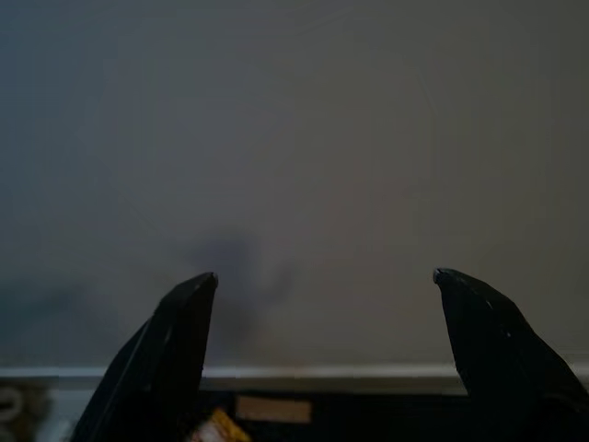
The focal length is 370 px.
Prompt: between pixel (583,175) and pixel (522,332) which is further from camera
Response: pixel (583,175)

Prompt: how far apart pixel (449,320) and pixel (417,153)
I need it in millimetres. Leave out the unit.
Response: 223

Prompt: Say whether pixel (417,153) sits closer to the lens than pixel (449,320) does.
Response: No

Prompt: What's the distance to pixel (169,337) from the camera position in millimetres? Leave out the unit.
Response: 78

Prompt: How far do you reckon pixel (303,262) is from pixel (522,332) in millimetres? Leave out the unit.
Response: 344

